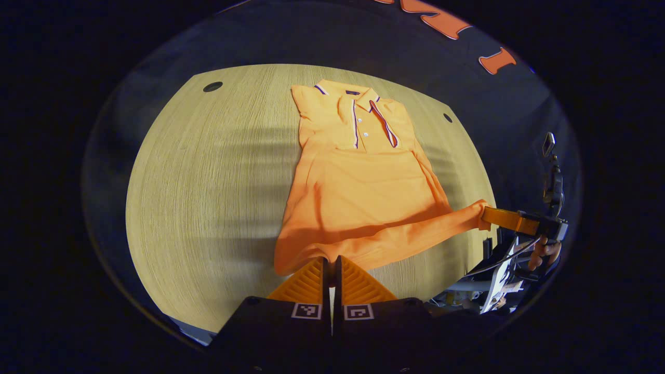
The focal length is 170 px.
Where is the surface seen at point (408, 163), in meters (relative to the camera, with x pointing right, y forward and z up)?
(0.166, 0.331, 0.068)

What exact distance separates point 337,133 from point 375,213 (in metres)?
0.18

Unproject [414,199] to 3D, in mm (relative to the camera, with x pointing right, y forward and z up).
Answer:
(165, 302, -19)

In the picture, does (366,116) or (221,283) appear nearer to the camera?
(221,283)

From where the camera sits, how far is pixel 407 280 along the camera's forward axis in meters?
0.25

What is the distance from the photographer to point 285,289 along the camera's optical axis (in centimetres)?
8.7

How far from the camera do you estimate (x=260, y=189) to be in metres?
0.23

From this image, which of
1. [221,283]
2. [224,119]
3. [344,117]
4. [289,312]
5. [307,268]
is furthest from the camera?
[344,117]

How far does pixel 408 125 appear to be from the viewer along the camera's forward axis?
380 mm

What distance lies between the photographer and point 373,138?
32.4 cm

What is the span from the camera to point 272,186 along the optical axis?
0.24 meters

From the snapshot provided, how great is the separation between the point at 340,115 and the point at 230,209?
0.963 feet

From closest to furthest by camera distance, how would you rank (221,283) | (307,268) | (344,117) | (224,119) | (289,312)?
(289,312)
(307,268)
(221,283)
(224,119)
(344,117)

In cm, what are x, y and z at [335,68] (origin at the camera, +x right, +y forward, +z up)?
(1.1, 42.8, 48.5)

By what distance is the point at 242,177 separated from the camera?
0.23 meters

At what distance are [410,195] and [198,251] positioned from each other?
38.7cm

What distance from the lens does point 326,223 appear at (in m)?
0.24

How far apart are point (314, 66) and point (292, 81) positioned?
0.517 feet

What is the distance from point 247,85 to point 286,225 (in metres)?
0.39

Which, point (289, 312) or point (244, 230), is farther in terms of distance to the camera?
point (244, 230)

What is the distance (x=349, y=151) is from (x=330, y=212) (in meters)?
0.13

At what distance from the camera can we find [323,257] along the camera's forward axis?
13.5 cm
